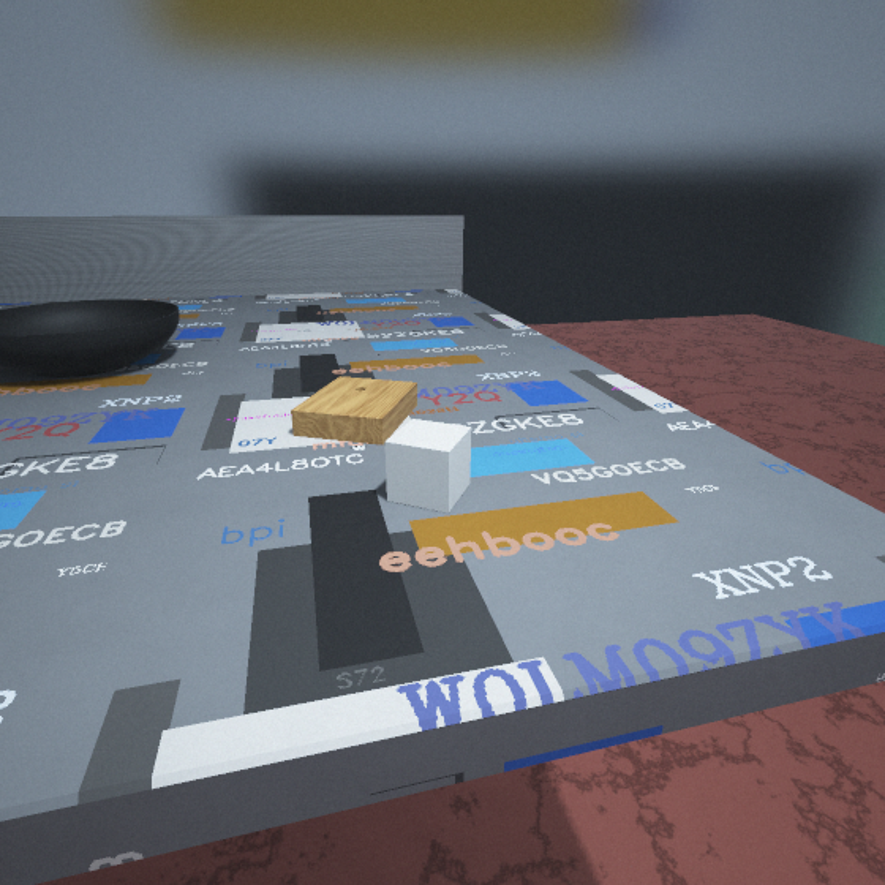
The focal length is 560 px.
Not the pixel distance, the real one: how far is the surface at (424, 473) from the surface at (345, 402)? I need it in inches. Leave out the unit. 4.8
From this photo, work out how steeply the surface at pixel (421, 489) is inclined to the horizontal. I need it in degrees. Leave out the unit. 90
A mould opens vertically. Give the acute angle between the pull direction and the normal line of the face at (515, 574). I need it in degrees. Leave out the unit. 0
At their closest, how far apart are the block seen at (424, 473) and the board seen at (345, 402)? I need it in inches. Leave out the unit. 1.8
